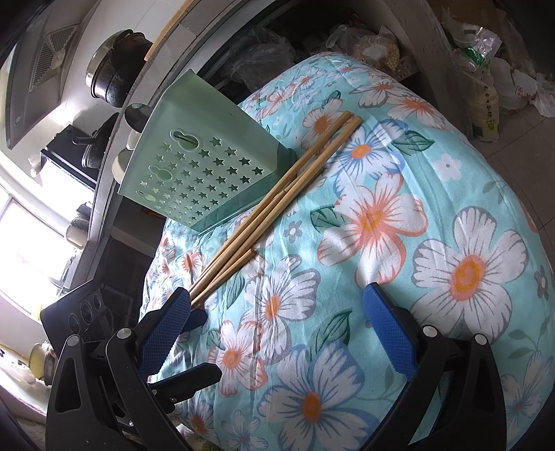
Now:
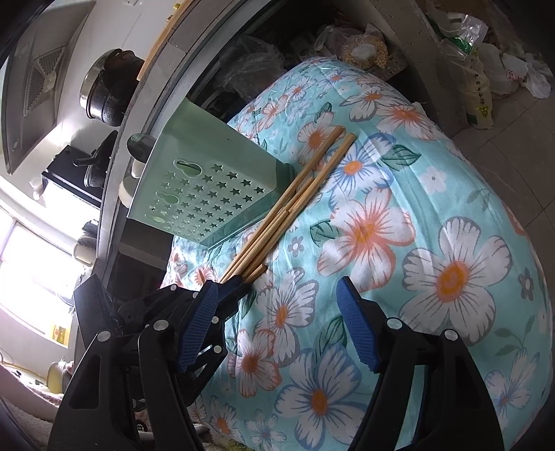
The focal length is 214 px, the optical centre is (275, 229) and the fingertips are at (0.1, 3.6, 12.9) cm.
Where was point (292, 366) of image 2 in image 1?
[282, 365]
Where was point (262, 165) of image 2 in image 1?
[263, 145]
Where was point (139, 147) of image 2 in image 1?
[136, 114]
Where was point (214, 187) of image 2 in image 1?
[210, 164]
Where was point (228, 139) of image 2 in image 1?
[230, 114]
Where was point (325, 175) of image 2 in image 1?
[328, 157]
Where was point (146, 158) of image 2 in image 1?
[142, 126]
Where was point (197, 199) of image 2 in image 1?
[191, 176]
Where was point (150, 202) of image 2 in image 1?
[142, 177]
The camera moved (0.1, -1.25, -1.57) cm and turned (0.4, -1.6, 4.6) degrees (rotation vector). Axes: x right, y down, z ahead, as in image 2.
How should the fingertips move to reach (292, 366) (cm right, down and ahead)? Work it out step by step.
Match in image 1: (282, 365)
Lens distortion: too large to triangulate
Estimated depth ≈ 12.6 cm
Right of the camera ≈ 1.2 cm
Down from the camera ≈ 9.6 cm
From the fingertips = (right, down, depth) - fingertips = (1.2, 9.6, 12.6) - (0.1, 3.6, 12.9) = (1.1, 6.0, -0.3) cm
Between the fingers? no
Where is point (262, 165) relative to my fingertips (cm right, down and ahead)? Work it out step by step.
Match in image 1: (263, 145)
Lens distortion: too large to triangulate
Estimated depth ≈ 20.6 cm
Right of the camera = (x - centre x) · depth / focal length = (262 - 275) · 20.6 / 214 = -1.3 cm
Down from the camera = (y - centre y) · depth / focal length = (165 - 229) · 20.6 / 214 = -6.2 cm
From the fingertips = (right, down, depth) - fingertips = (-1.3, -6.2, 20.6) - (0.1, 3.6, 12.9) = (-1.4, -9.8, 7.7) cm
Between the fingers? no
